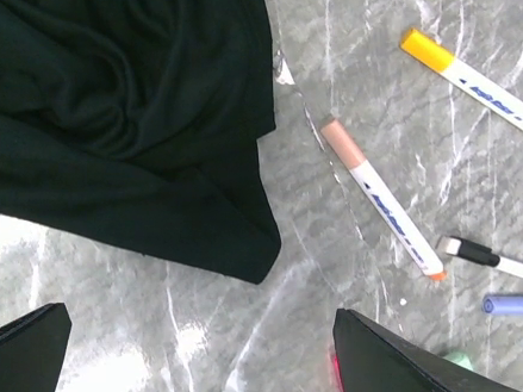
### Should the end effector go left or right so it's aligned with the yellow-capped marker near <415, 43>? Return JSON.
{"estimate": "right"}

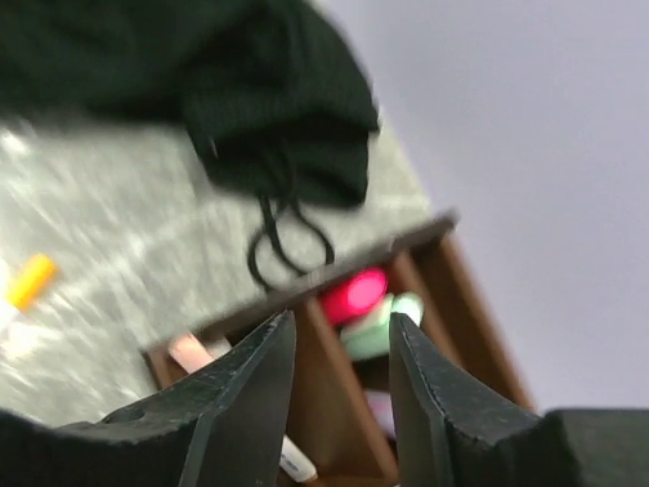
### Should the end effector go left or right so it's aligned with the yellow-capped pen near <22, 290>? Return JSON.
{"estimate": "left"}

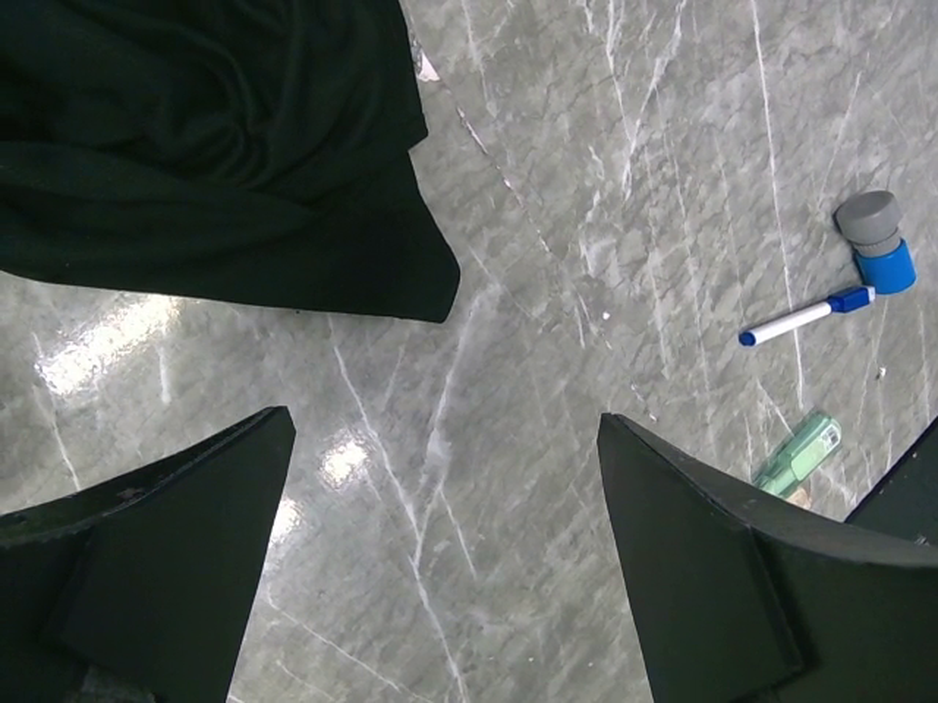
### Should the end effector go left or right so it's aligned with the pastel green highlighter? Return JSON.
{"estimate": "right"}

